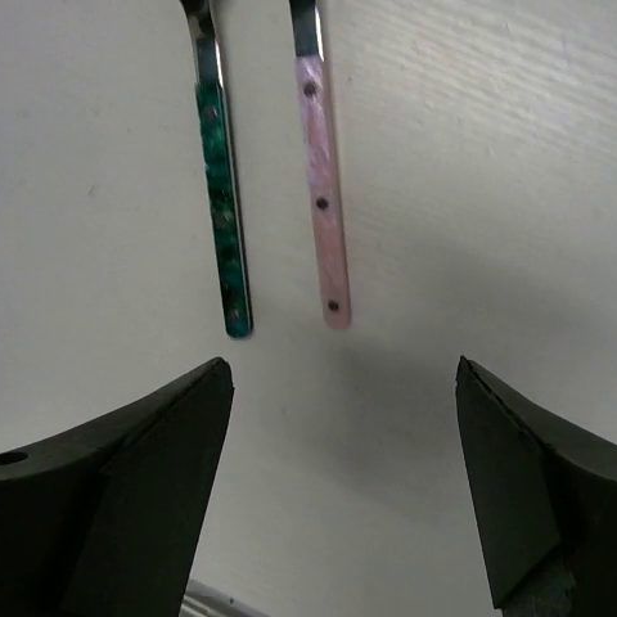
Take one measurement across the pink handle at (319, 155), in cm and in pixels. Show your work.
Physical size ≈ 11.6 cm
Edges: (309, 57), (339, 328)
Apparent size = sqrt((339 - 309)^2 + (328 - 57)^2) = 273 px
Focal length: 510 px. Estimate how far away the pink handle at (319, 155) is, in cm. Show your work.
Depth = focal length * physical size / apparent size = 510 * 11.6 / 273 = 21.7 cm
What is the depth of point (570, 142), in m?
0.20
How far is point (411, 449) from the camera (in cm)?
24.9
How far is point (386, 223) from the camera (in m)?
0.22
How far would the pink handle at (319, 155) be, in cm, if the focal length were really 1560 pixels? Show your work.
Depth = focal length * physical size / apparent size = 1560 * 11.6 / 273 = 66.3 cm
